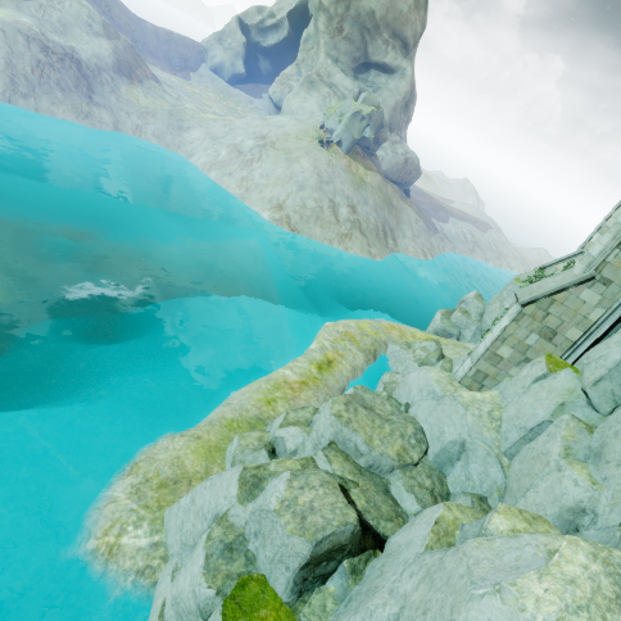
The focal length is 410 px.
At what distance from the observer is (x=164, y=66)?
57.5 metres

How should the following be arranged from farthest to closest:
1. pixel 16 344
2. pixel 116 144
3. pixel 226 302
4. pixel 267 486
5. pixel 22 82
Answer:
pixel 116 144 → pixel 22 82 → pixel 226 302 → pixel 16 344 → pixel 267 486

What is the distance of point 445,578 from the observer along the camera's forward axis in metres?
6.31

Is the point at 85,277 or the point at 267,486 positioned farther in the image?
the point at 85,277

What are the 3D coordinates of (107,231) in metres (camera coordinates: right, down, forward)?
(-14.88, -5.73, 30.52)

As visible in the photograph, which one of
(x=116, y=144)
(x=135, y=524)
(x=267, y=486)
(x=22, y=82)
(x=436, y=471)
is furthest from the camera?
(x=116, y=144)

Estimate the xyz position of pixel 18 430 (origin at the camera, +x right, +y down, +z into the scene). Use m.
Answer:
(-8.86, 3.66, 12.47)

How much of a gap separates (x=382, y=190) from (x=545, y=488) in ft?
132

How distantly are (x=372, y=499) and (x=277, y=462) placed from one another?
8.85 ft

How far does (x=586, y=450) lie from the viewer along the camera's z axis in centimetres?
895

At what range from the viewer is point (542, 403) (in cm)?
1095

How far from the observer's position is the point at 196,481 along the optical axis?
12754mm

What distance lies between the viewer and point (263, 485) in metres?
9.36

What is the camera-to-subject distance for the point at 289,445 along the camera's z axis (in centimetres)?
1316

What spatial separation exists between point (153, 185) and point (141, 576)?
1282 inches

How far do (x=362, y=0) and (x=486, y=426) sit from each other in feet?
163

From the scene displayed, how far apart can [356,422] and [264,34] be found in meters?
66.2

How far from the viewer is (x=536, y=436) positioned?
428 inches

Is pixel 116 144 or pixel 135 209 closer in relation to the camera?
pixel 135 209

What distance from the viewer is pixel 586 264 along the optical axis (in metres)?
12.1

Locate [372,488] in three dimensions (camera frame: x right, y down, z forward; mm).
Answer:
(1644, 4688, 10623)

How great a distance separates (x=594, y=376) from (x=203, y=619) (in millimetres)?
10658

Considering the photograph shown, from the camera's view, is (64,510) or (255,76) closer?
(64,510)
